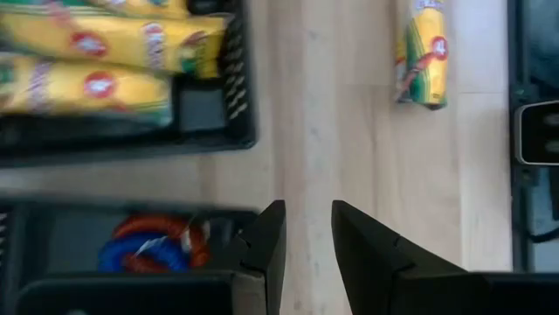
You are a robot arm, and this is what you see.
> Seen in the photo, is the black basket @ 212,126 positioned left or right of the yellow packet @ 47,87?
right
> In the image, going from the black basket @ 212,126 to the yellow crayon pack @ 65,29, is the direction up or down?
up
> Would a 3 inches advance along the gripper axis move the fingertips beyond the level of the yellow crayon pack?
yes
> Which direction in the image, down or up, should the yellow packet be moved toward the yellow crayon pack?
up
